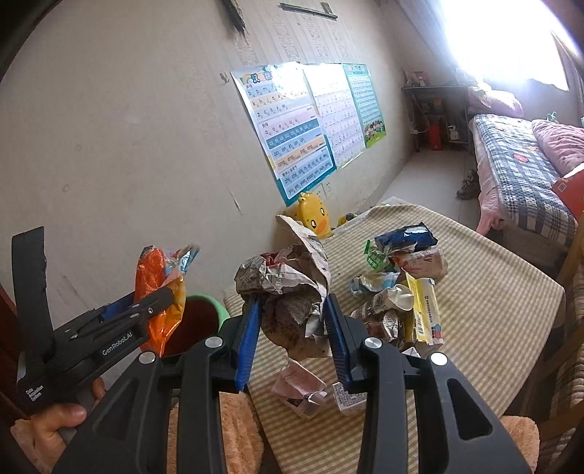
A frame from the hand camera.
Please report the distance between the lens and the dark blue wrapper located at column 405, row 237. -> It's 36.4 cm away.
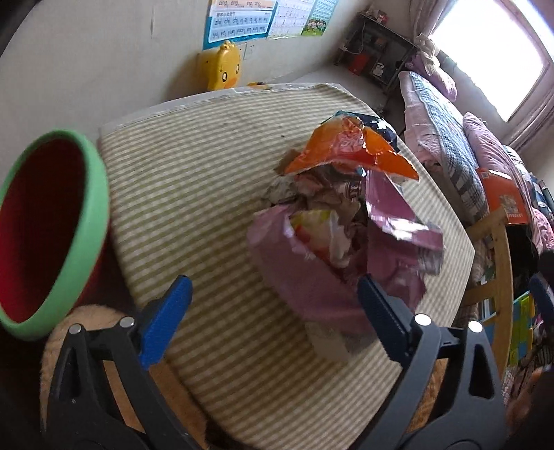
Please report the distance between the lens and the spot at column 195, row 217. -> It's 19.7 cm away.
